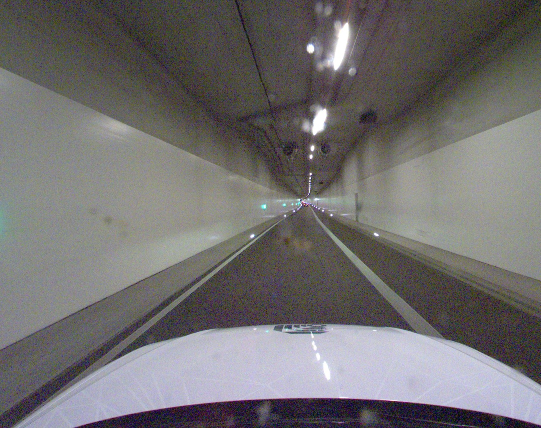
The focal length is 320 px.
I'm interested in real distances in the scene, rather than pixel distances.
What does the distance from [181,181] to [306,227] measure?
1272cm

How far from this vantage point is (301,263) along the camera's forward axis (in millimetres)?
8324

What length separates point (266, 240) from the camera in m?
14.2

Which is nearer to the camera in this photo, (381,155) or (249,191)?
(381,155)

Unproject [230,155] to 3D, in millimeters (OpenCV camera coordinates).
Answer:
(-1853, -2737, 15359)

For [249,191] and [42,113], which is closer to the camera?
[42,113]

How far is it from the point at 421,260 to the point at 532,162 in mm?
3316

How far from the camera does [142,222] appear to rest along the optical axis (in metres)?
6.77

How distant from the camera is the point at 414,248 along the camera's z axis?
9.77 metres

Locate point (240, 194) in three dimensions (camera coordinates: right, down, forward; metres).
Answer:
(-1.53, -1.03, 17.54)

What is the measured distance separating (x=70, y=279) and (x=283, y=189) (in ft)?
151

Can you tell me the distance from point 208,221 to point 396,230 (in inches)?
331

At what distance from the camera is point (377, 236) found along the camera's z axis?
1404 centimetres

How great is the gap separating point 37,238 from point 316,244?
9.13 m

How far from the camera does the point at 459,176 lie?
824cm

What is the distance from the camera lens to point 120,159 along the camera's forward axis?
239 inches

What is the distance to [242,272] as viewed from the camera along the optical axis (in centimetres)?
752

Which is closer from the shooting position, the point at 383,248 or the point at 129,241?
the point at 129,241

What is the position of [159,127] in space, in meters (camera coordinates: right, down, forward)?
(-2.57, -2.01, 7.74)

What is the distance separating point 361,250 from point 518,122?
17.9 feet

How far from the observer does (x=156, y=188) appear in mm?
7475

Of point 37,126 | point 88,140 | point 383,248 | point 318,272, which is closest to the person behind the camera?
point 37,126

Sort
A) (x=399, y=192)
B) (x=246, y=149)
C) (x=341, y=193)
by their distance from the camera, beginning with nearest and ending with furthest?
(x=399, y=192)
(x=246, y=149)
(x=341, y=193)
